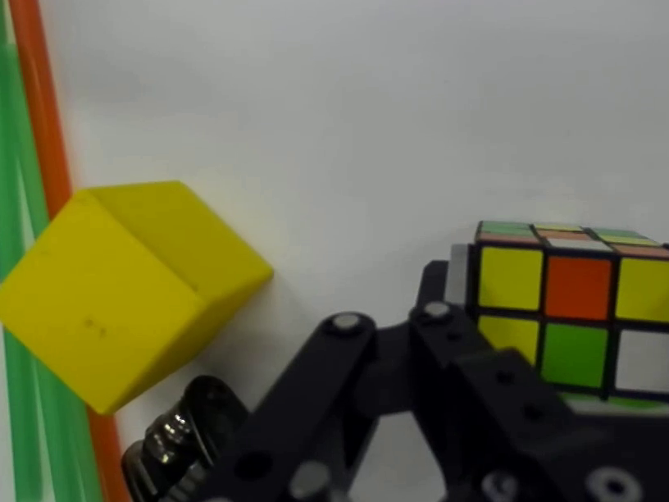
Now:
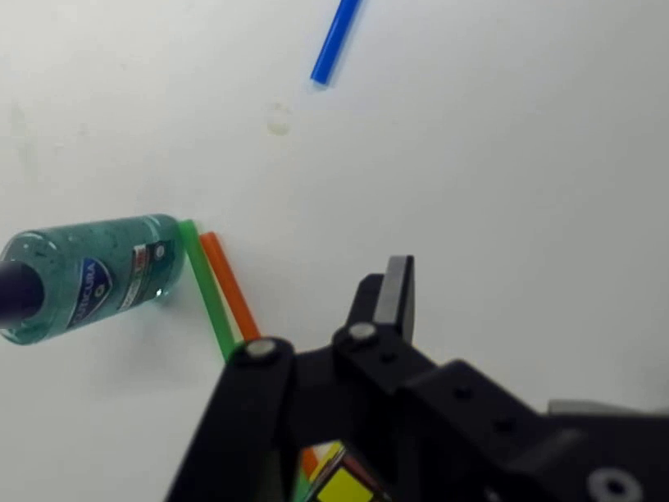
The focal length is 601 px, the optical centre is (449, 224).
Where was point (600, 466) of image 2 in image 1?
on the gripper
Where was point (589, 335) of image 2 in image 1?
[508, 181]
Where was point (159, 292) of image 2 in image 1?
out of view
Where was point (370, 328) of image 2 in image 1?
on the gripper
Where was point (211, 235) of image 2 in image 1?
out of view
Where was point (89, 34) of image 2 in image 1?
out of view
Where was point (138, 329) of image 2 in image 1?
out of view
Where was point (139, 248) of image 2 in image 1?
out of view
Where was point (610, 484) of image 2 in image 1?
on the gripper
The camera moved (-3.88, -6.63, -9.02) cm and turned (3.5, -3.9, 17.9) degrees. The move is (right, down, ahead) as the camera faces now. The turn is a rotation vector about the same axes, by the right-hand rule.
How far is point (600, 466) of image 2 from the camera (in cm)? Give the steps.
In image 1: it moves with the camera, so can't triangulate
Depth by eye ≈ 7.6 cm
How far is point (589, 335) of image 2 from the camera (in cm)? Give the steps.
In image 1: (508, 181)
Lens distortion: small
Corrected for the turn = (508, 181) rotated by (-3.5, 3.9, -17.9) degrees = (538, 195)
Shift in y = 195 − 335 = -140 px
Pixels from centre = 195 − 224 = -29 px
Depth = (focal length × move down − pixels from centre × move ahead) ÷ shift = (601 × (-6.63) − (-29) × (-9.02)) ÷ (-140) = (-3984.63 − 261.58) ÷ (-140) = -4246.21 ÷ (-140) = 30.3 cm
